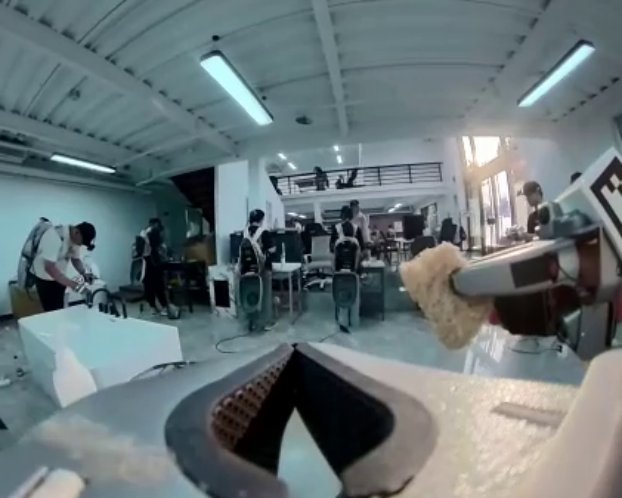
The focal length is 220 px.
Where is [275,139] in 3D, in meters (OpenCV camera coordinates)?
(-0.533, -1.718, 3.214)

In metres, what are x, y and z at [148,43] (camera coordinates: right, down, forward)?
(-1.280, -1.664, 1.083)

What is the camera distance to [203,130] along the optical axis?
255.3 centimetres

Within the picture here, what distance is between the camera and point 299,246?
3.513m

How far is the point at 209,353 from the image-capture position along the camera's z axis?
208.7 centimetres

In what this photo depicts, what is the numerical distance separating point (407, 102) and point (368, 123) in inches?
26.33

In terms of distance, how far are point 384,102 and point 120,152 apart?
412.8cm

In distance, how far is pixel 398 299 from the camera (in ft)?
10.358

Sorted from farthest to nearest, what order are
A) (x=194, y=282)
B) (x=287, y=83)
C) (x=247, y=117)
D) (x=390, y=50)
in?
(x=194, y=282)
(x=247, y=117)
(x=287, y=83)
(x=390, y=50)

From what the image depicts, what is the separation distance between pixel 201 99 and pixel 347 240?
2401 millimetres

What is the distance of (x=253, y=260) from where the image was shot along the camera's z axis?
2557 mm

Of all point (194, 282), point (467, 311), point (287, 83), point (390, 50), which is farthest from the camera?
point (194, 282)

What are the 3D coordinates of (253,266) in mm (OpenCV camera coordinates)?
(-672, 215, 2561)

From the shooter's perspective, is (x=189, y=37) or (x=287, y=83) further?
(x=287, y=83)

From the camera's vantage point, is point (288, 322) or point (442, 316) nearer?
point (442, 316)

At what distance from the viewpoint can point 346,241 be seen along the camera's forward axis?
2.627 metres

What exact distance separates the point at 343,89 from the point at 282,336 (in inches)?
114.92

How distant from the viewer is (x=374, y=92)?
86.60 inches

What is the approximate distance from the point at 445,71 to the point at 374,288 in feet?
8.806

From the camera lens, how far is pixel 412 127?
9.402ft

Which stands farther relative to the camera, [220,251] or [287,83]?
[220,251]

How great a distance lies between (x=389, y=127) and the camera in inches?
115.09

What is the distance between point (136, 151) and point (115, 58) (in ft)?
7.445
